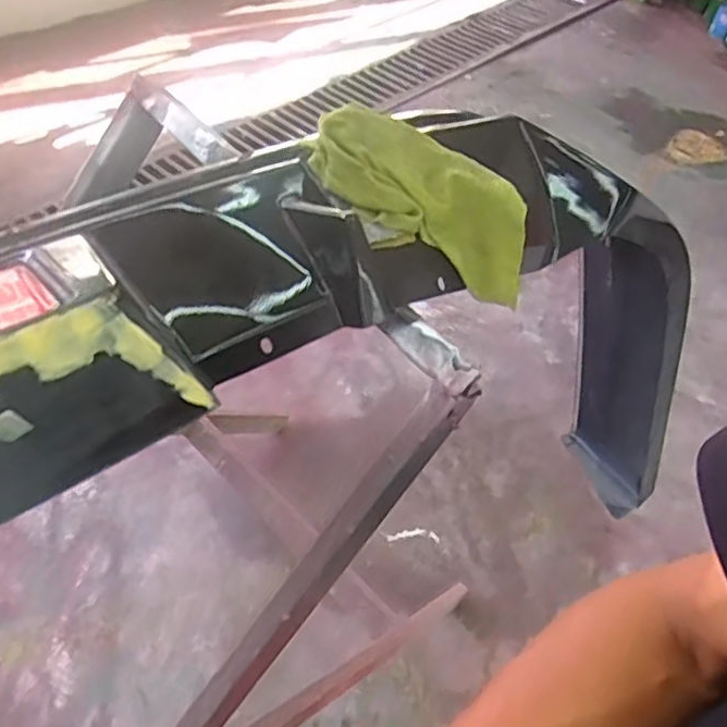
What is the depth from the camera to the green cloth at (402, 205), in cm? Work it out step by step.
Opposite edges: (305, 140), (523, 257)
Physical size across the line of sight ~ 24.0 cm
Size in the image = sqrt((523 - 305)**2 + (257 - 140)**2) = 247 px
Focal length ~ 690 px
Depth = focal length * physical size / size in the image = 690 * 24.0 / 247 = 67.0 cm
